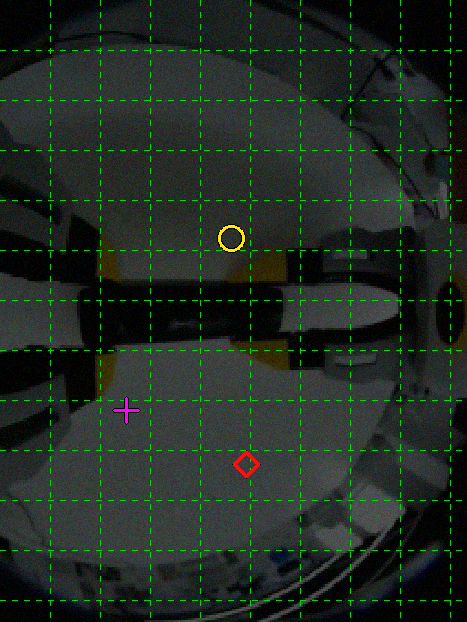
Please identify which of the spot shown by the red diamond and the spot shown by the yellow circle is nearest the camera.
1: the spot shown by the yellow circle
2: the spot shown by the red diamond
1
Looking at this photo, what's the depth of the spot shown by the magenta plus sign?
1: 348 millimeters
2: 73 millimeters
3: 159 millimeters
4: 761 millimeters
3
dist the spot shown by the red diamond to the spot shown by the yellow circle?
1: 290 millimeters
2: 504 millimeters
1
